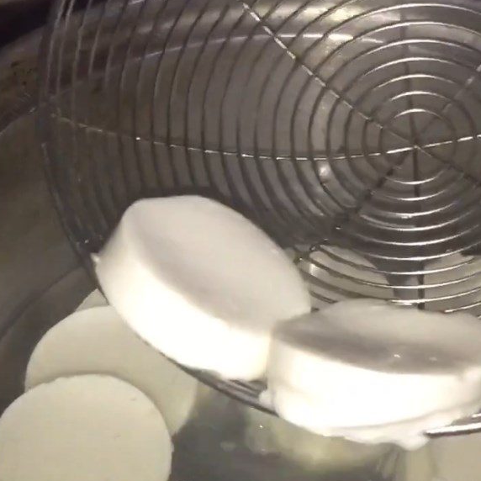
Planning a pinch grasp: is the tofu slice located at column 199, row 283 narrower than the 120mm finger gap? -> yes
Find the distance between the white tofu round located at column 380, row 371 and the camera. -> 360mm
